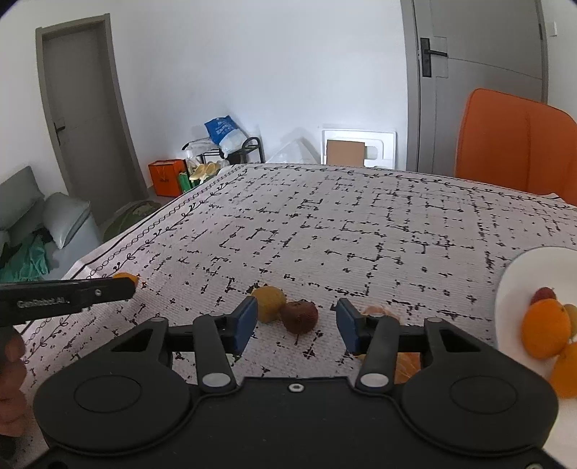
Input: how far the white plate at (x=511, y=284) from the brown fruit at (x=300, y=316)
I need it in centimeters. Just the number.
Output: 15.4
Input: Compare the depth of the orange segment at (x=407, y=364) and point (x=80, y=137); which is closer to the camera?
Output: orange segment at (x=407, y=364)
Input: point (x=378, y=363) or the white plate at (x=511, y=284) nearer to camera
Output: point (x=378, y=363)
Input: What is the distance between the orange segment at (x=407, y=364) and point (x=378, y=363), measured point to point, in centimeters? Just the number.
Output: 8.6
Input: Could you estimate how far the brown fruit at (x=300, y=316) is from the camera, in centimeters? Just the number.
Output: 17.3
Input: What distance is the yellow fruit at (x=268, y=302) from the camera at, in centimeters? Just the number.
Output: 18.4
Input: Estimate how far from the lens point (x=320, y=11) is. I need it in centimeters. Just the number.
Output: 115.7
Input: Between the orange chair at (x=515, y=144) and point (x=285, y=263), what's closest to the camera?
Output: point (x=285, y=263)
